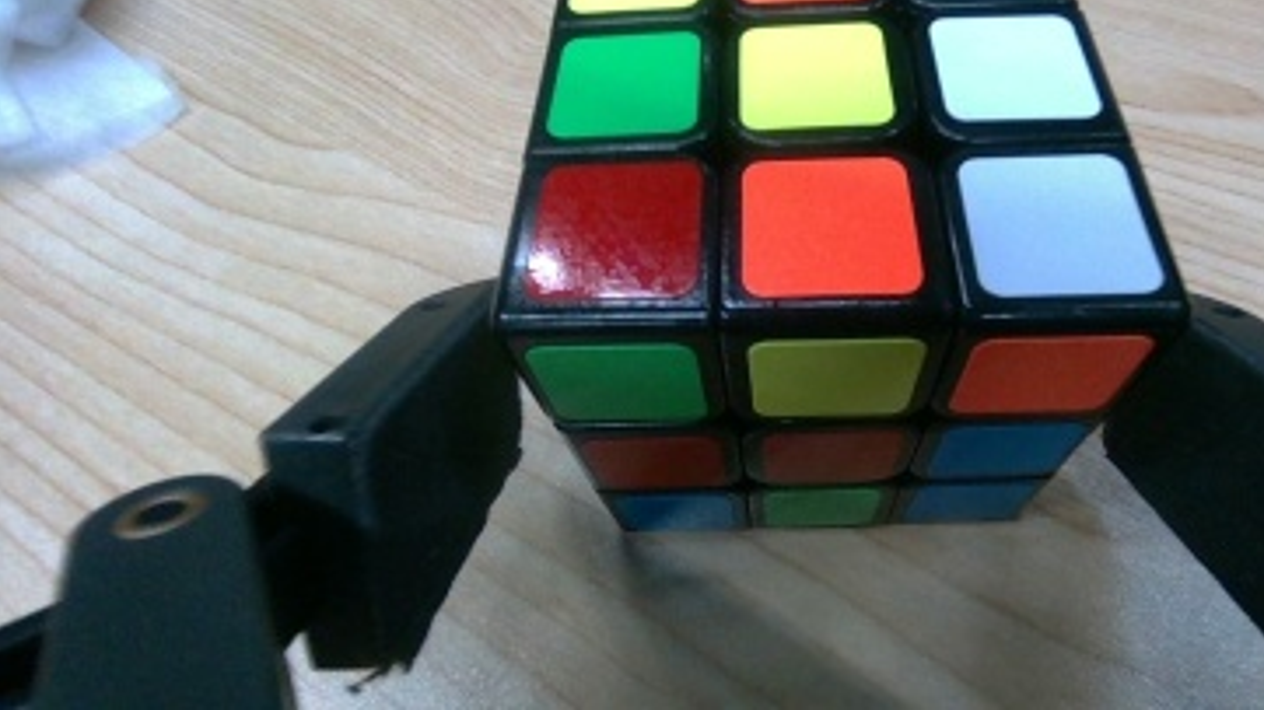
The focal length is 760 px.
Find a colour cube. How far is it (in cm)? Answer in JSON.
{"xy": [835, 201], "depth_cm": 6.3}
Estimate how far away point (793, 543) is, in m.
0.105
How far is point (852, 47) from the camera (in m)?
0.073
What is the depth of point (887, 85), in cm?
7.0
